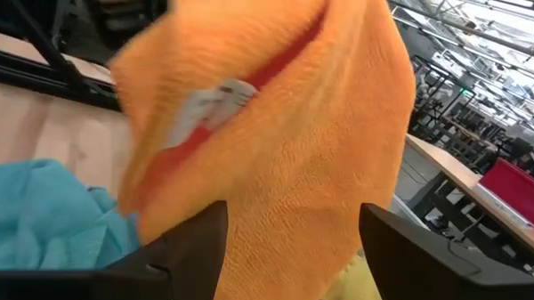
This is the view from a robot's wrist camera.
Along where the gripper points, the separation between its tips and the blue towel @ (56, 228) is 13 cm.
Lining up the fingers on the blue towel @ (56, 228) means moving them 21 cm to the left and 10 cm down.
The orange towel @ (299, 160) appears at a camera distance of 12 cm.
